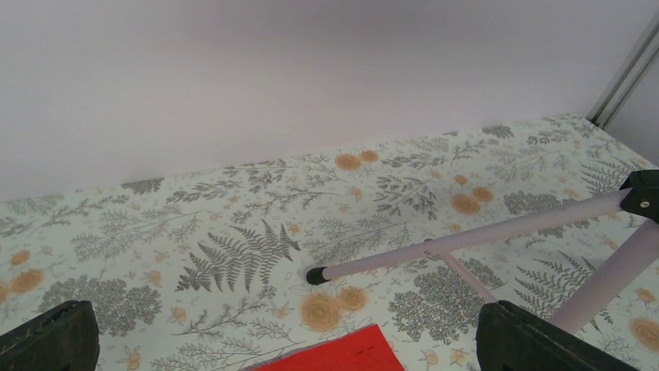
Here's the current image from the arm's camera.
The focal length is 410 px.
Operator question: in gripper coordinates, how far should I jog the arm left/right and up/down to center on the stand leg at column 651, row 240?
right: 0.233 m, then down: 0.074 m
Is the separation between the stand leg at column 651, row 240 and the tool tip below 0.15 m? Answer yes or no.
no
